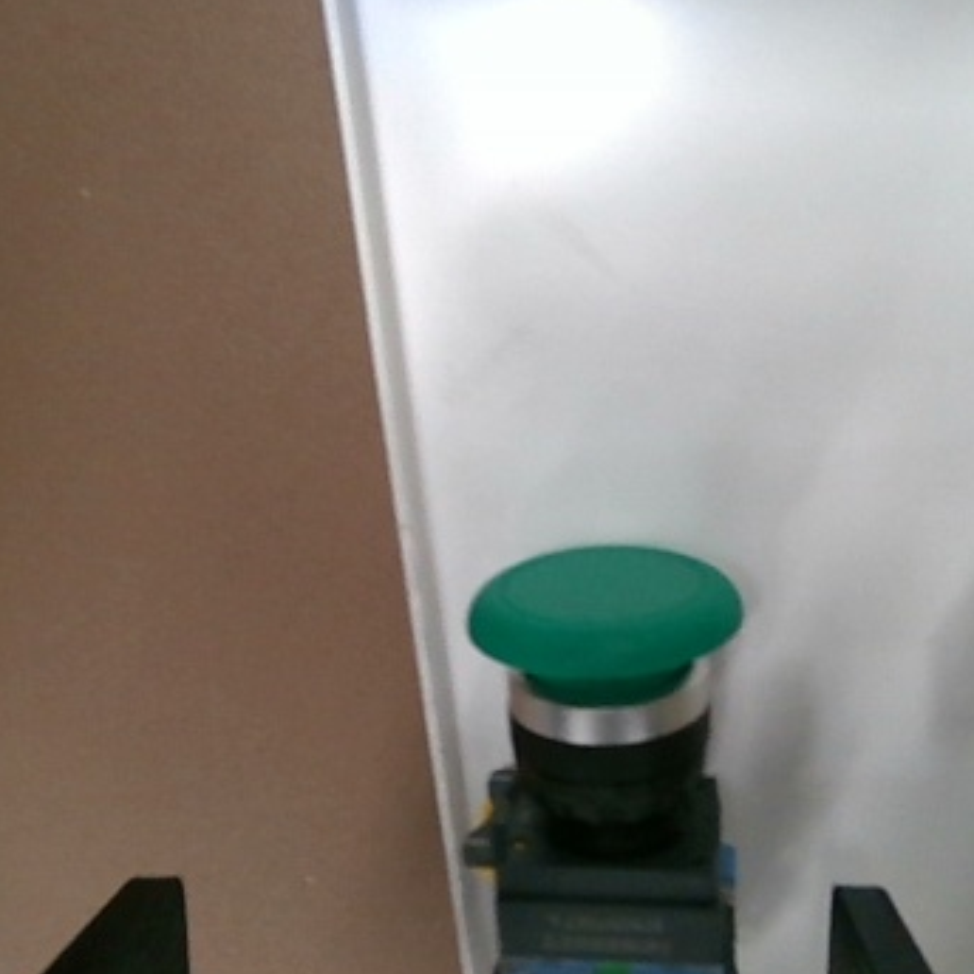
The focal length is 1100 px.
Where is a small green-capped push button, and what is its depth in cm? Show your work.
Pixel: (604, 624)
Endpoints: (471, 627), (737, 627)
Span in pixels = 737 - 471 = 266 px
Actual span ≈ 3.9 cm
Distance = focal length × actual span / span in pixels = 1100 × 3.9 / 266 = 16.1 cm
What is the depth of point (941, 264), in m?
0.159
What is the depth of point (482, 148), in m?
0.160
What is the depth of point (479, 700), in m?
0.182
